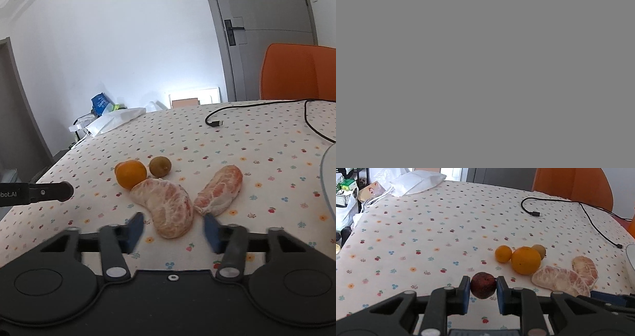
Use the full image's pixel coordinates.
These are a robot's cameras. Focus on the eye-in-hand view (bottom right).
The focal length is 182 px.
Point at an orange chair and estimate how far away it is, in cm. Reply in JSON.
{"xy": [572, 177], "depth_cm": 76.5}
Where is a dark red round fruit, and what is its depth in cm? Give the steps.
Location: (483, 285)
Opposite edges: (483, 272), (483, 299)
Apparent size = 299 - 272 = 27 px
Physical size ~ 2.1 cm
Depth = focal length * physical size / apparent size = 182 * 2.1 / 27 = 14.2 cm
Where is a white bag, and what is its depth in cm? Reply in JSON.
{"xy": [417, 181], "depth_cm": 36.5}
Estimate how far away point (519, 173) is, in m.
1.725
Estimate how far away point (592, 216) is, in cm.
50.6
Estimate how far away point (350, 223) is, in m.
1.255
